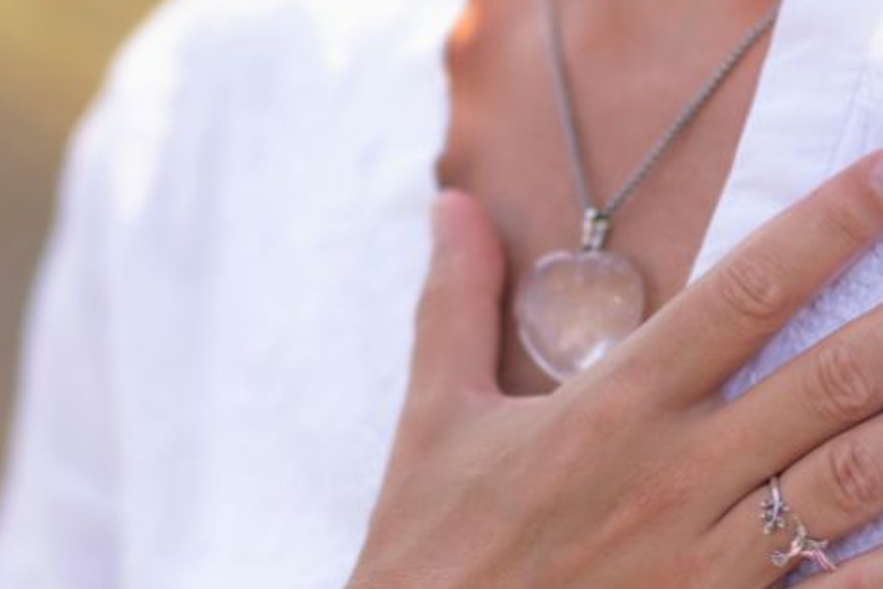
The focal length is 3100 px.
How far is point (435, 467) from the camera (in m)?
0.596
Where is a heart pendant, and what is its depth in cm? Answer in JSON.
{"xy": [577, 309], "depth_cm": 61.5}
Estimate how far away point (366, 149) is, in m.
0.682
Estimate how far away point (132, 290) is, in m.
0.732
